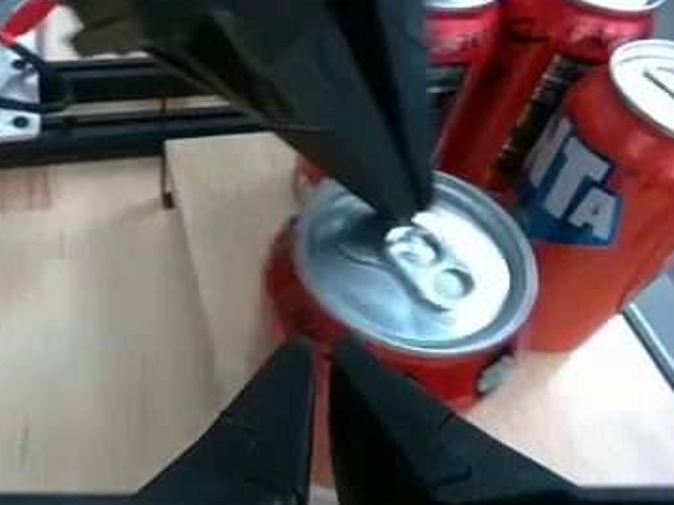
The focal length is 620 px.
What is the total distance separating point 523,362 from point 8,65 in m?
0.334

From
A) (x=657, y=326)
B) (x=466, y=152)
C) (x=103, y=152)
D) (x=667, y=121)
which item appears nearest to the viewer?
(x=667, y=121)

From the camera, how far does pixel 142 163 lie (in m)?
0.363

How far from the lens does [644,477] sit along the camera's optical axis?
256mm

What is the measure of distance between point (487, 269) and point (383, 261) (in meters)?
0.024

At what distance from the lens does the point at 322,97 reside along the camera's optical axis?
0.112 m

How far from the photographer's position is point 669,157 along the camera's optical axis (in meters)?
0.196

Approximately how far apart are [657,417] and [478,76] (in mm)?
164

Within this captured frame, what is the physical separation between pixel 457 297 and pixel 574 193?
10.3 cm

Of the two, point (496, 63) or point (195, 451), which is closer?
point (195, 451)

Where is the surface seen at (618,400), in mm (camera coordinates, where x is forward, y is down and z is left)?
(276, 63, -119)

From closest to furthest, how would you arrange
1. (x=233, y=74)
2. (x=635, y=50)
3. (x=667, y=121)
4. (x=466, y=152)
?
(x=233, y=74) < (x=667, y=121) < (x=635, y=50) < (x=466, y=152)

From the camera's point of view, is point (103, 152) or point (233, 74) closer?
point (233, 74)

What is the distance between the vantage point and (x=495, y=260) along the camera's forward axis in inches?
5.65

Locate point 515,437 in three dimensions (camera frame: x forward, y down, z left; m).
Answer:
(0.254, 0.075, -0.071)

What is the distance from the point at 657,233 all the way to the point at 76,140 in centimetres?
29.1

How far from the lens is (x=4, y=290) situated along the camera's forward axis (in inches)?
11.52

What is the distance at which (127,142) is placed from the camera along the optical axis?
355 millimetres

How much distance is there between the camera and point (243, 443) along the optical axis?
0.216ft

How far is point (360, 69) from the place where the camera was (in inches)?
4.86

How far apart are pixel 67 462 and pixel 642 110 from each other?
25.2 cm

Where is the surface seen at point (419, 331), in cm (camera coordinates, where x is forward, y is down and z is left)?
(12.7, 1.6, -1.6)

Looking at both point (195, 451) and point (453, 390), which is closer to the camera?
point (195, 451)
